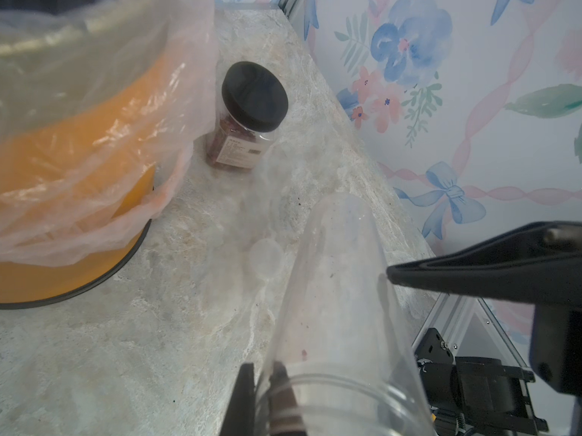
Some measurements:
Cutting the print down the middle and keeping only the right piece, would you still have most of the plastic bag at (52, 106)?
no

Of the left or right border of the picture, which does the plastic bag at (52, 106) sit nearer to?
left

